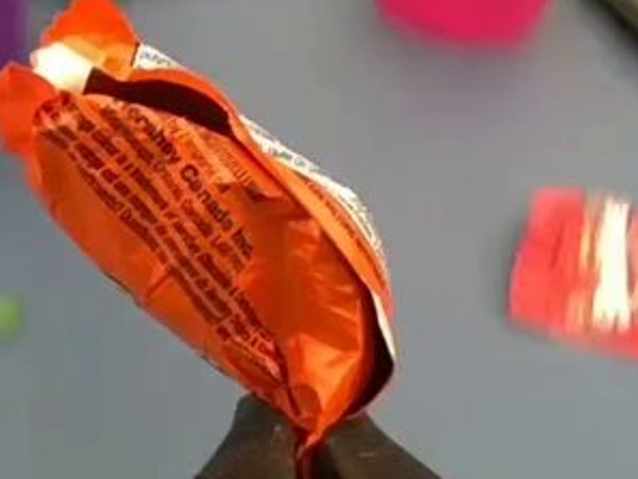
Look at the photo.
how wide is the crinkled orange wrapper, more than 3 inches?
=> No.
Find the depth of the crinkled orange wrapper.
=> 3.5 inches.
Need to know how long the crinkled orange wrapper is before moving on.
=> 2.4 inches.
